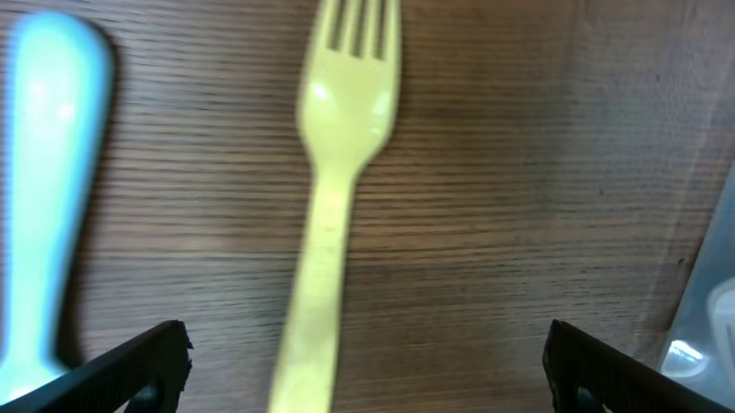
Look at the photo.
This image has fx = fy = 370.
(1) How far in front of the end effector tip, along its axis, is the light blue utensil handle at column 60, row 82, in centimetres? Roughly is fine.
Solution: about 4 cm
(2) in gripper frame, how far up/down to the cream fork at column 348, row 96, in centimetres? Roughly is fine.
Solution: up: 5 cm
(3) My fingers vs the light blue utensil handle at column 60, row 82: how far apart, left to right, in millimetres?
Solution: left: 85 mm
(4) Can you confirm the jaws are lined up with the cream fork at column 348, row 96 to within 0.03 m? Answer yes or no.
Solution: no
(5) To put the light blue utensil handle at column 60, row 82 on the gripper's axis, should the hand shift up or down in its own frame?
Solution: up
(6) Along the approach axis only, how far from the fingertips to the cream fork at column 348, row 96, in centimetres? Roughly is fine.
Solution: about 4 cm
